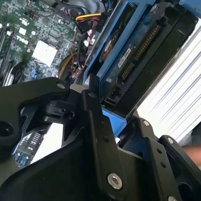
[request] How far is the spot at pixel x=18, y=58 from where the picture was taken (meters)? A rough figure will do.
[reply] 0.41 m
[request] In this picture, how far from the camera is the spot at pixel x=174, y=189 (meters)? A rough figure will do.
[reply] 0.07 m
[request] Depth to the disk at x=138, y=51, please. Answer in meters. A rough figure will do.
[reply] 0.11 m
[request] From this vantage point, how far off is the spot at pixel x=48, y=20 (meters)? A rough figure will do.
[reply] 0.37 m
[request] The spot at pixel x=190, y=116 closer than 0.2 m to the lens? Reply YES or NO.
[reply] NO
